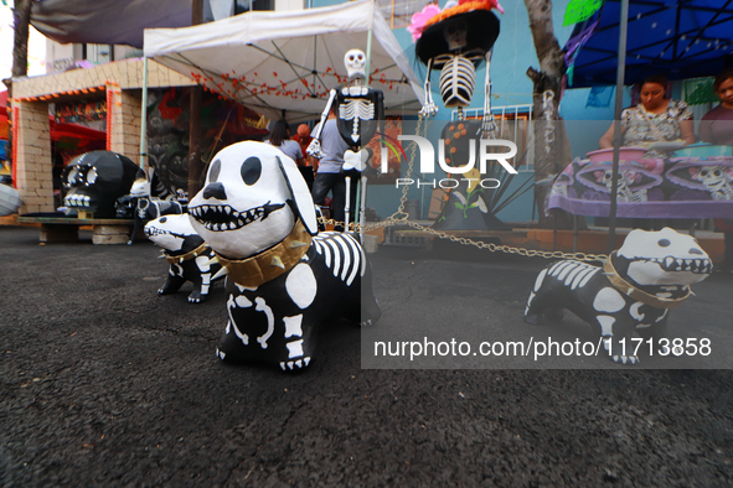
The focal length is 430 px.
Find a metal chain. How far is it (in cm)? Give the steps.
Pixel: (450, 237)
Endpoints: (319, 217), (604, 259)
Size in the image = sqrt((604 - 319)**2 + (259 - 217)**2) = 288 px
Physical size ~ 128.9 cm
Depth = focal length * physical size / size in the image = 430 * 128.9 / 288 = 192.5 cm
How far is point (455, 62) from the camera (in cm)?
280.3
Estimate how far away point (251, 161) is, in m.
1.396
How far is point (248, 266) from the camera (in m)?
1.417
